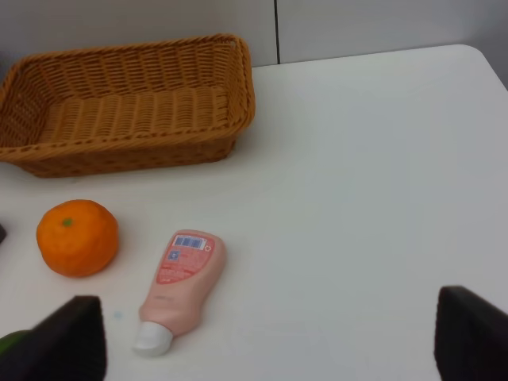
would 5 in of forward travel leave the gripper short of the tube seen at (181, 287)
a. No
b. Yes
b. Yes
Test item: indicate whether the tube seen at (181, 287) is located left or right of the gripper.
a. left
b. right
a. left
